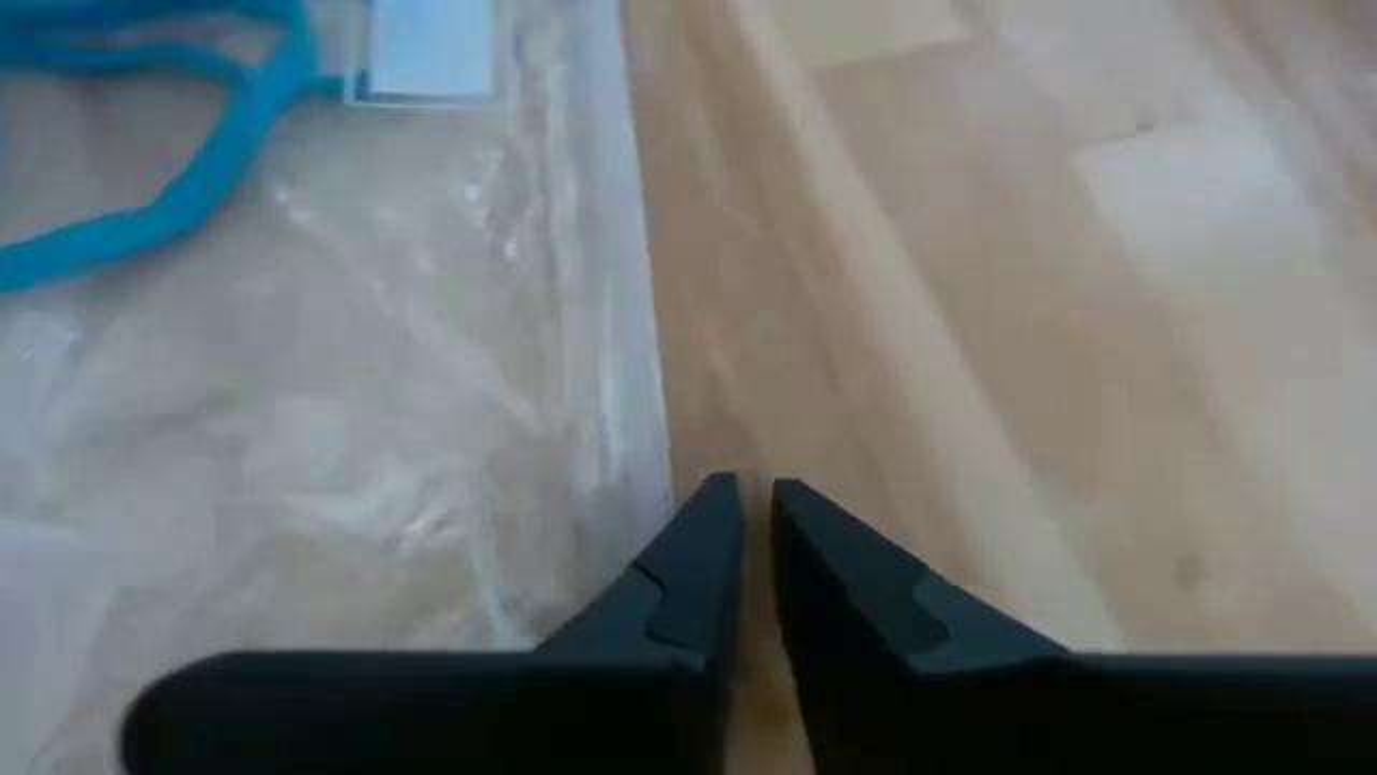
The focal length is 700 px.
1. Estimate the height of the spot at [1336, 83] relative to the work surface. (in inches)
0.0
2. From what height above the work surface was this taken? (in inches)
4.3
